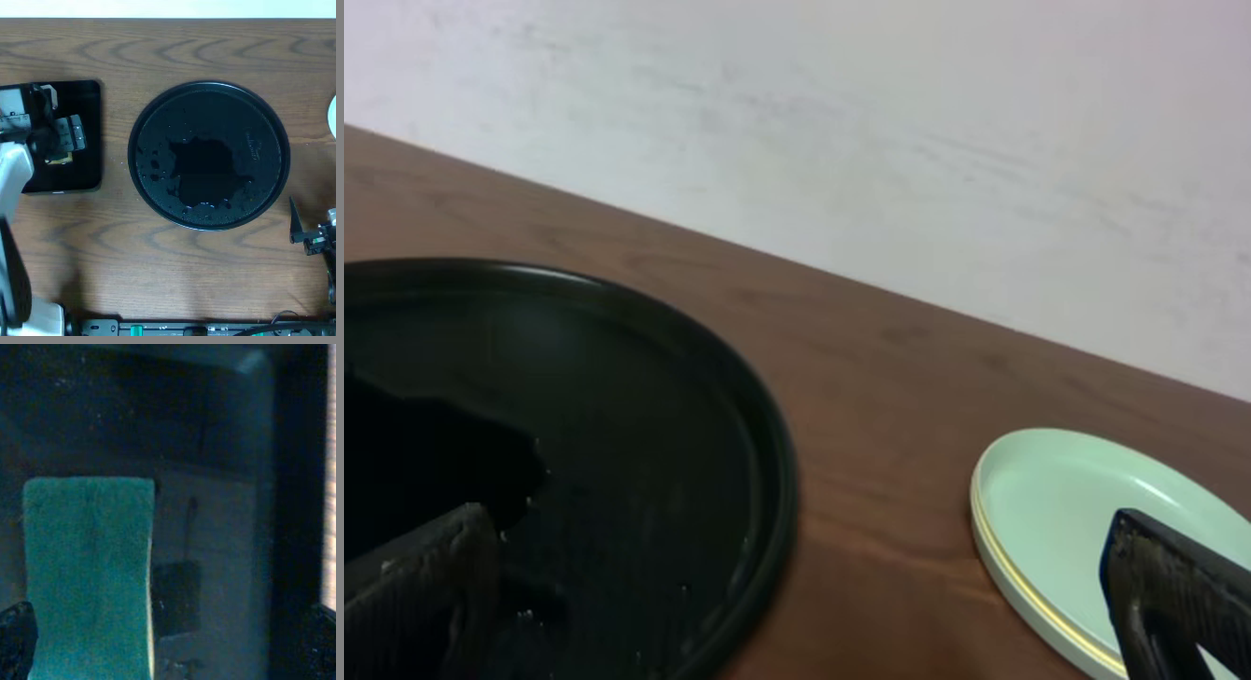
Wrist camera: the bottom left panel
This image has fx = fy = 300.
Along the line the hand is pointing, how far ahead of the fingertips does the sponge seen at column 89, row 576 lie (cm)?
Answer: I'd say 3.4 centimeters.
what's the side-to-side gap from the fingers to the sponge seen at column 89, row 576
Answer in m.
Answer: Estimate: 0.034 meters left.
